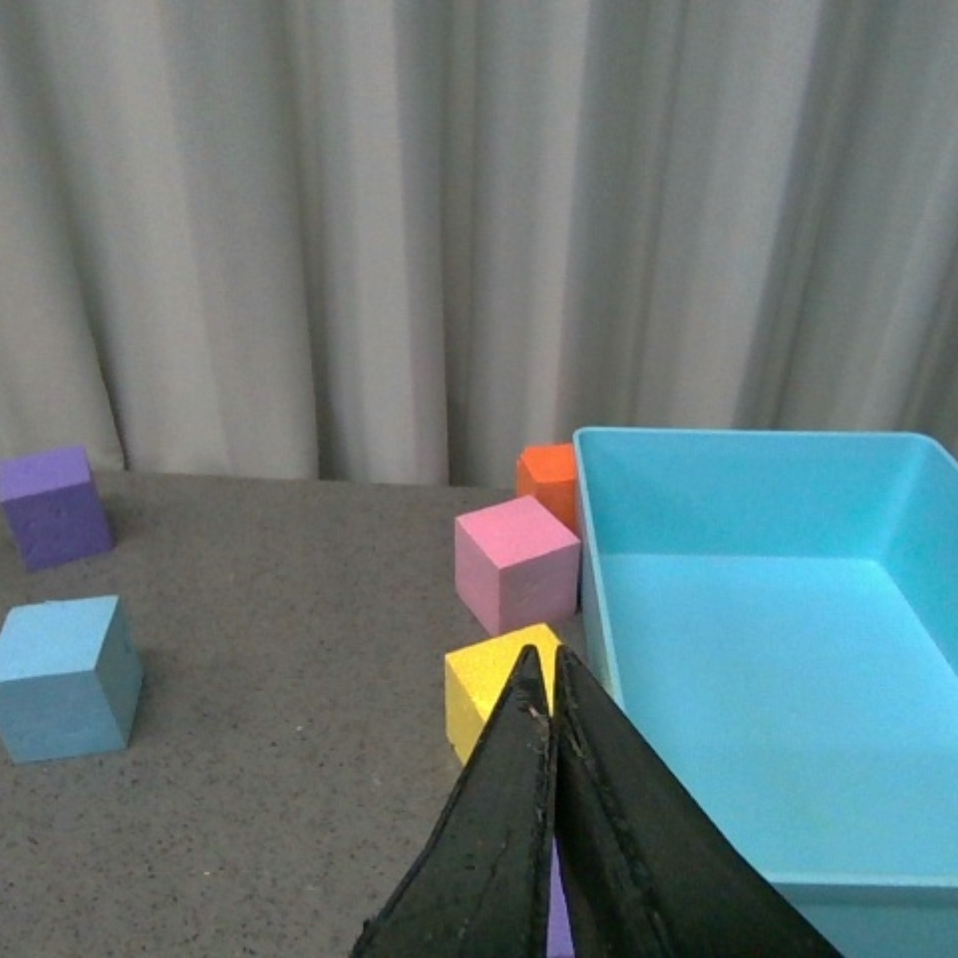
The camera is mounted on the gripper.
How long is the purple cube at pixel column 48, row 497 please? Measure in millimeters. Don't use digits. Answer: eighty-four millimetres
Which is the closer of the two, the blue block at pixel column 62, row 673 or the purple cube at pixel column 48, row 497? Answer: the blue block
